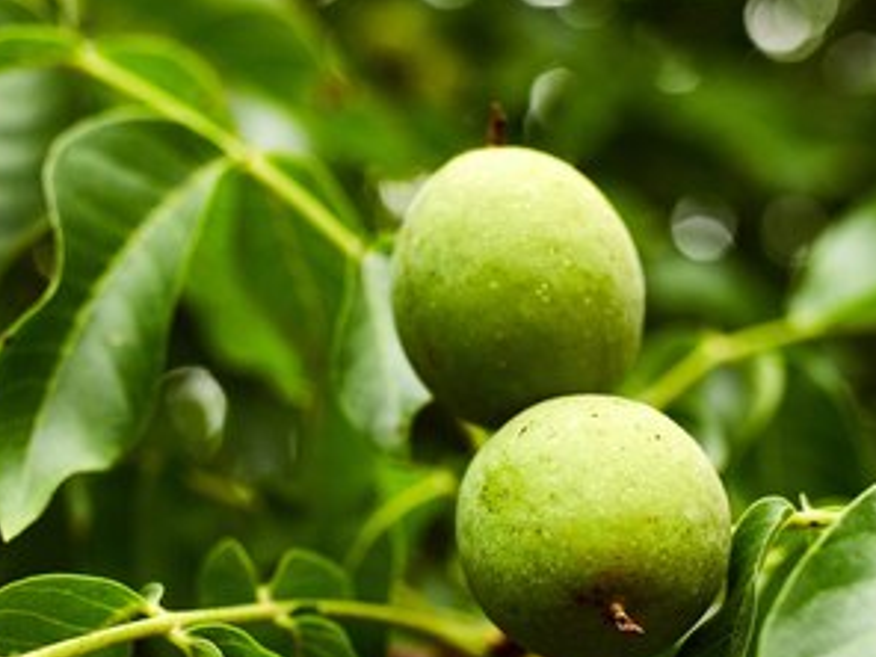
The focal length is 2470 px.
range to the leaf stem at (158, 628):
384 millimetres.
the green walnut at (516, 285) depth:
407 millimetres.
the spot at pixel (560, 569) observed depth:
377 millimetres.
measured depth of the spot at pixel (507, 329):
408 millimetres.
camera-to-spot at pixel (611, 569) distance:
374 millimetres.
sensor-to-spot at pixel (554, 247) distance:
409 millimetres.
